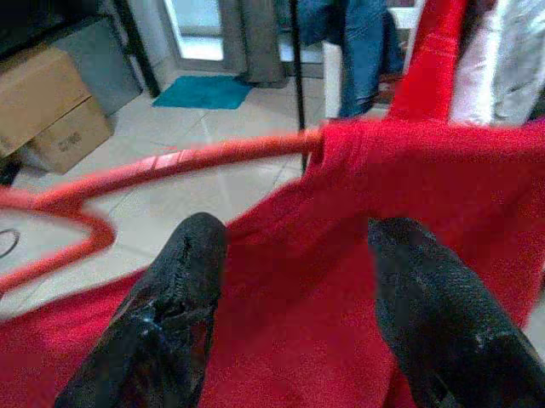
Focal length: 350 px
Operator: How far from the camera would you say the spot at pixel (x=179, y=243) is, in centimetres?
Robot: 8.1 cm.
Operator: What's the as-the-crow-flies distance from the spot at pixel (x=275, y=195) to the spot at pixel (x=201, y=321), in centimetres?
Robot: 5.7 cm.
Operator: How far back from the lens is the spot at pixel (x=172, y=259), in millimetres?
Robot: 74 mm.
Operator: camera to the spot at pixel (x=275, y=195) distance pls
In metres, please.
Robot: 0.116 m.
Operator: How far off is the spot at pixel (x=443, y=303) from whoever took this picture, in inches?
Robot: 2.5 in.
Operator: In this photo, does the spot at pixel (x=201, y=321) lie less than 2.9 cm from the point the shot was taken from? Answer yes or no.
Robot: No.
